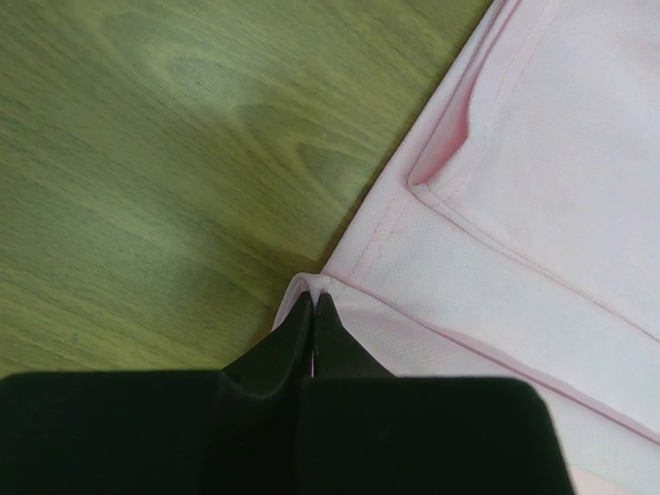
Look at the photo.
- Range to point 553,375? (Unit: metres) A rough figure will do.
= 0.20
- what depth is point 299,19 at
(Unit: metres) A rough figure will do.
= 0.13
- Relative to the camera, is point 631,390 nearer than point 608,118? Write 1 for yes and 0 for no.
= 0
